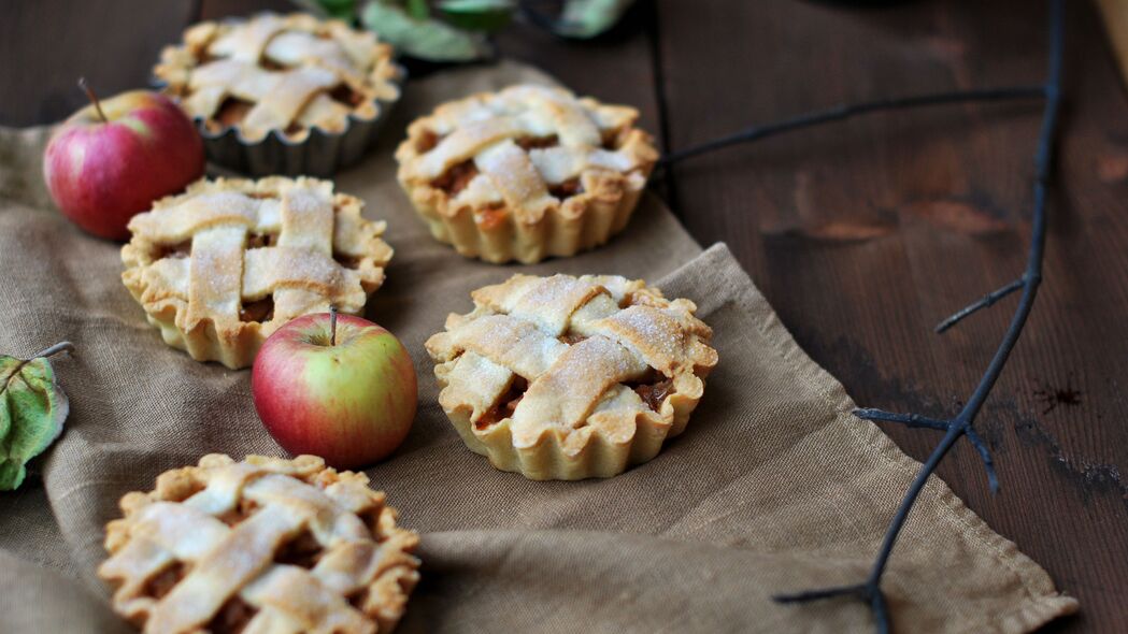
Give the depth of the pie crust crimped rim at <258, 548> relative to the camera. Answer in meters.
0.598 meters
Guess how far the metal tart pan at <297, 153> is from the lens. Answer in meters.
0.828 meters
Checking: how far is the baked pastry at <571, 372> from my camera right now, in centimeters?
68.1 centimeters
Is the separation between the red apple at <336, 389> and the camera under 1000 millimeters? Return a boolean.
true
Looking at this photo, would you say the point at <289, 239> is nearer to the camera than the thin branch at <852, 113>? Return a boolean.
true
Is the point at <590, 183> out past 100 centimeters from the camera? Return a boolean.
false
